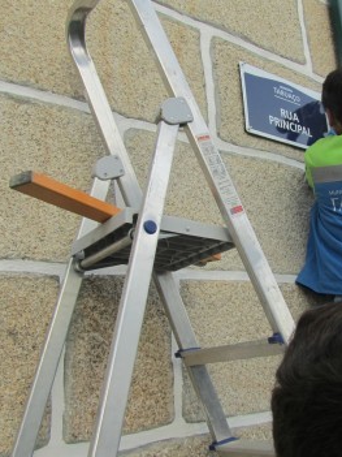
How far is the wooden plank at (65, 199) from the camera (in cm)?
108.9
